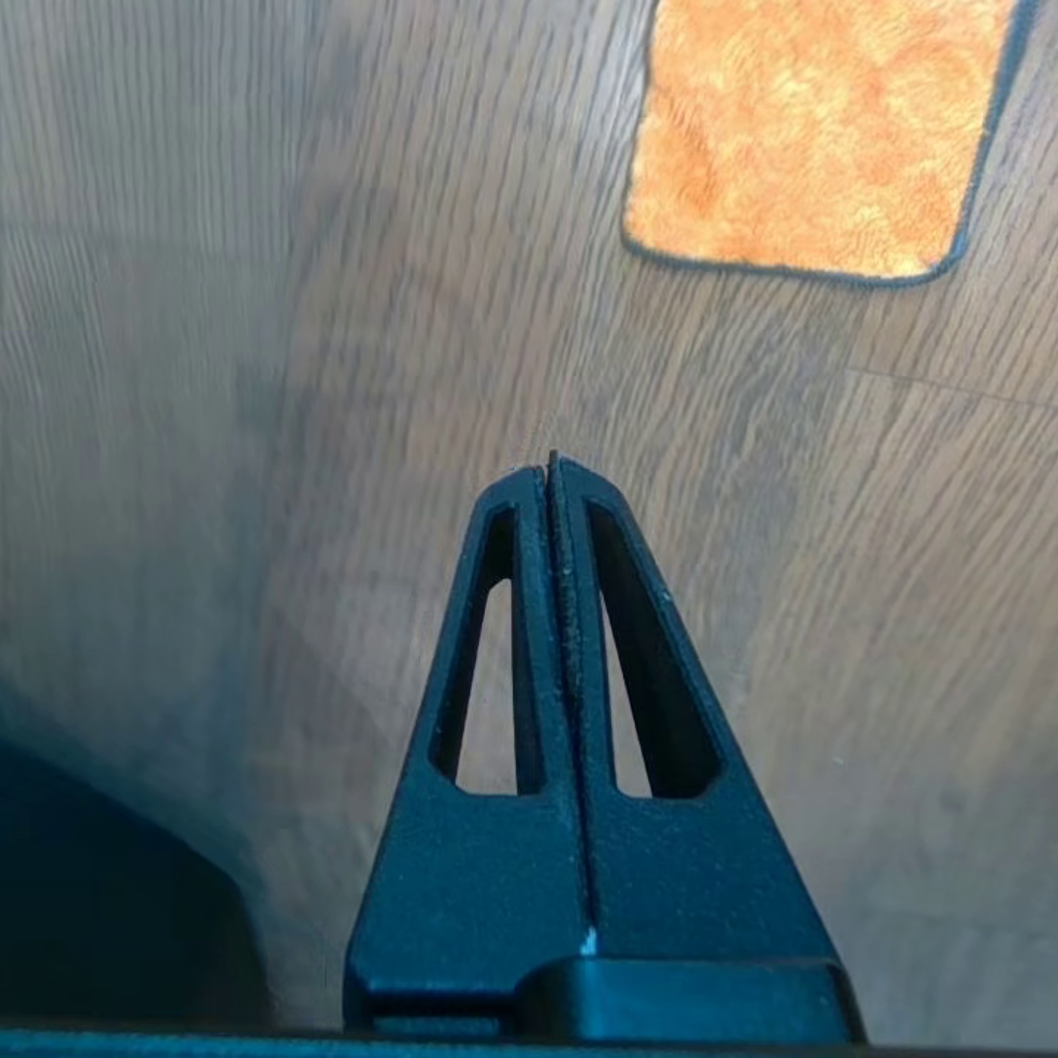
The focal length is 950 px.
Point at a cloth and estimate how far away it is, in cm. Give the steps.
Location: (819, 134)
Edge pixels: (642, 106), (982, 145)
Span in the image = sqrt((982 - 642)^2 + (145 - 106)^2) = 342 px
True span ≈ 13.2 cm
Distance from the camera = focal length * true span / span in the image = 950 * 13.2 / 342 = 36.7 cm
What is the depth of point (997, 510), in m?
0.434
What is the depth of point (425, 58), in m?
0.367
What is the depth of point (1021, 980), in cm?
56.3
